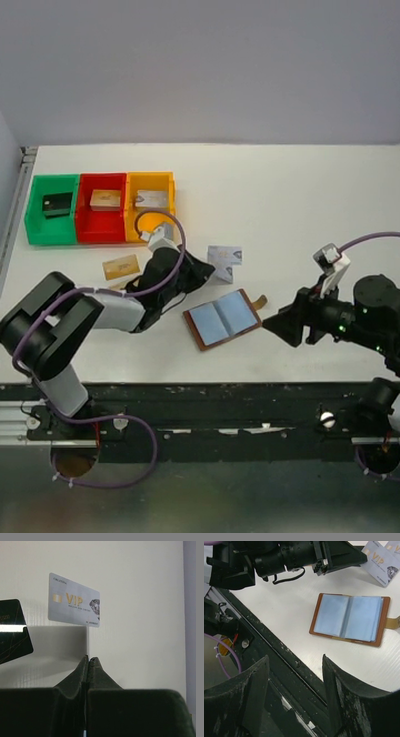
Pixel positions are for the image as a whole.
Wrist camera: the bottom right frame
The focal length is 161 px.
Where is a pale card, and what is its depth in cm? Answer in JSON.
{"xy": [379, 559], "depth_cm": 32.1}
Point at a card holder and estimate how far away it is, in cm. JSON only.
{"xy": [349, 619], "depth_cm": 34.2}
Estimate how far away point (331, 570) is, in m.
0.300
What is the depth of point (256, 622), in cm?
50.3
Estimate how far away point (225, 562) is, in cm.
25.8
